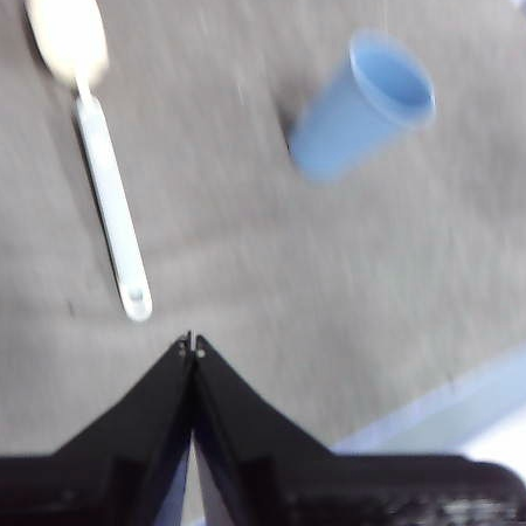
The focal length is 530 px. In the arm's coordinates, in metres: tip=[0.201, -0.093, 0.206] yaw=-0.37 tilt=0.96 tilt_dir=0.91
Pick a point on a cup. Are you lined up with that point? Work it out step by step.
Cup: pixel (358, 105)
Going straight down, the gripper lands at: (53, 470)
Gap right in the picture ≈ 0.175 m
Gap up in the picture ≈ 0.248 m
Picture right, in the arm's axes = (cos(yaw), sin(yaw)) = (cos(-0.37), sin(-0.37)) = (0.932, -0.362)
Picture up, in the arm's axes = (-sin(yaw), cos(yaw)) = (0.362, 0.932)
Move = gap right × picture right + gap up × picture up = 0.175 × (0.932, -0.362) + 0.248 × (0.362, 0.932) = (0.253, 0.168) m
New position = tip + move = (0.201, -0.093) + (0.253, 0.168) = (0.454, 0.075) m
Length of the move = √(0.253² + 0.168²) = 0.304 m
Lined up (within 0.02 m)? 0.304 ≥ 0.02, so no
